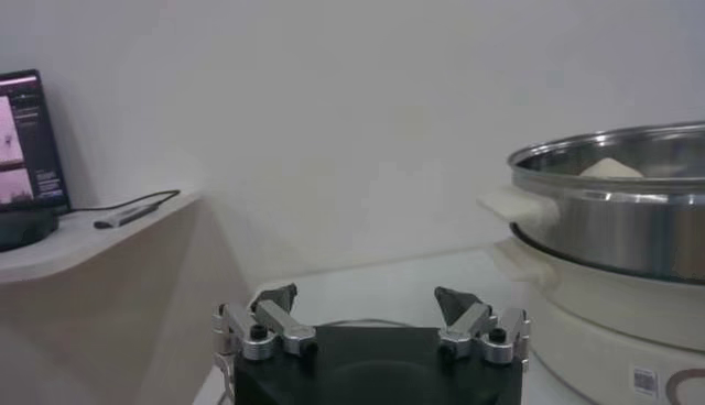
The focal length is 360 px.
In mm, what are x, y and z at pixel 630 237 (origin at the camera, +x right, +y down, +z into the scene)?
(198, 24, 257)

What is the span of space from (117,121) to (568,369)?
2.586 feet

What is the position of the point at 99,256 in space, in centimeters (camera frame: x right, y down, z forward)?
(-51.8, 10.8, 73.0)

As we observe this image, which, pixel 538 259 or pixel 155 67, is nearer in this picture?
pixel 538 259

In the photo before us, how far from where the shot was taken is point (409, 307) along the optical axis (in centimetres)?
55.5

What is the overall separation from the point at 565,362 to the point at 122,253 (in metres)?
0.776

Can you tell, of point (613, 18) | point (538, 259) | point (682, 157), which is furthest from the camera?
point (613, 18)

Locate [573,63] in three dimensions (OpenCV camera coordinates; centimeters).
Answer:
(38.1, -24.4, 62.3)

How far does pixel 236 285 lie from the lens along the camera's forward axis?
2.424ft

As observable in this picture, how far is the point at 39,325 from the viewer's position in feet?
2.544

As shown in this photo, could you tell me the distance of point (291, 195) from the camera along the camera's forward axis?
0.692 meters

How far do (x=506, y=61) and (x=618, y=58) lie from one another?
19.2cm

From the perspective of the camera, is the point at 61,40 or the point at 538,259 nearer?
the point at 538,259

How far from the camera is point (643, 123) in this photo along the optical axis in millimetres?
640

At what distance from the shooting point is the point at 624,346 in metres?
0.288

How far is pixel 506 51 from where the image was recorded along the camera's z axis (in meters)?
0.623

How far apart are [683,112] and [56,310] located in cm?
128.5

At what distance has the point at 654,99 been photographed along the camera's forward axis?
63.1 cm

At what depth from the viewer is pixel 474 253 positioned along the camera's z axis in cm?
69.0

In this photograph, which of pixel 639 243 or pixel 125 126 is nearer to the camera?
pixel 639 243

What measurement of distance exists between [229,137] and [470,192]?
1.513 feet

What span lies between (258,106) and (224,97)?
0.064m

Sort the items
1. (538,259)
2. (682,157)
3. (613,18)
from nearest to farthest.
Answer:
(538,259) → (682,157) → (613,18)
